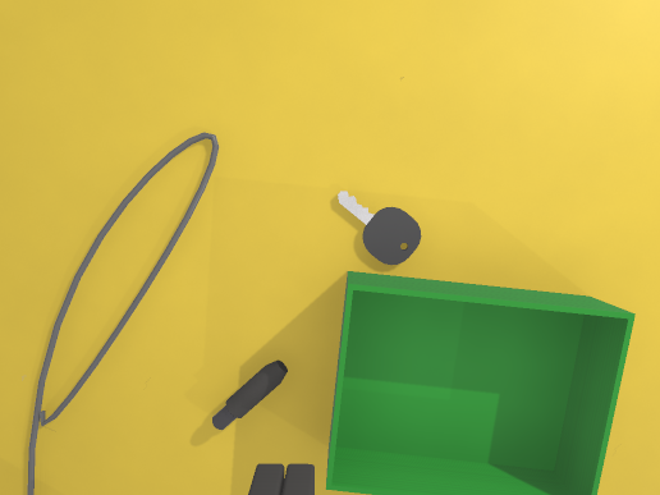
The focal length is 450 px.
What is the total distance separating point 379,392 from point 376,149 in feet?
0.425

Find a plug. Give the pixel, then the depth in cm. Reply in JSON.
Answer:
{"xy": [251, 394], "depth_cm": 23.3}

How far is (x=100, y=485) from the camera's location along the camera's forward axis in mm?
256

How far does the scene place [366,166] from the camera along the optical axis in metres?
0.232

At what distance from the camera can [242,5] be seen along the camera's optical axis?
22.6cm

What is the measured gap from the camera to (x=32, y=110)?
0.235 m

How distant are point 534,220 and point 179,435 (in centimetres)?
22.7

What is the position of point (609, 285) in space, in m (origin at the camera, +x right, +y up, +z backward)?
(0.147, -0.020, -0.234)

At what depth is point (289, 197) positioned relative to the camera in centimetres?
23.5

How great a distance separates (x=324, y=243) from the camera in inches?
9.32

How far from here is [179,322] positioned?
0.244m

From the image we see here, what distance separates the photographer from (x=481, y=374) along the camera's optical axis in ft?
0.781

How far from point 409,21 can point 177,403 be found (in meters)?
0.236

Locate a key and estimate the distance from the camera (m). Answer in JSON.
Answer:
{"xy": [385, 230], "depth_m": 0.232}

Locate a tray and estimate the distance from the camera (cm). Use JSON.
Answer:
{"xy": [475, 394], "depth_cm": 23.9}

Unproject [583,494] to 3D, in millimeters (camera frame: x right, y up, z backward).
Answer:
(124, -121, -213)

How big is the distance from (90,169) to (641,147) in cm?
28.2
